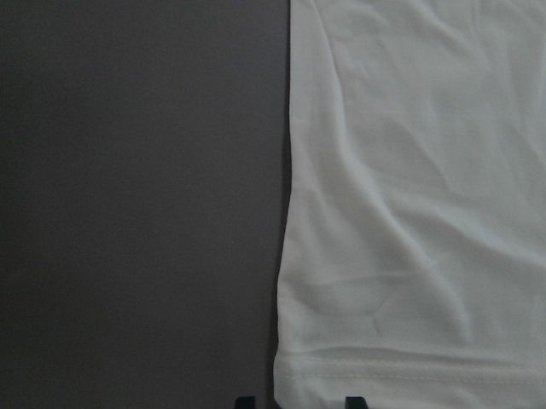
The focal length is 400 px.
Can you tell me whether pixel x=38, y=313 or pixel x=456, y=103 is closer to the camera?

pixel x=38, y=313

Depth reading at pixel x=287, y=249?

17.2 cm

Give the depth of pixel x=55, y=154 relative to the camera.

16.2 cm

Under 9.1 cm from the camera, pixel x=345, y=95?

no

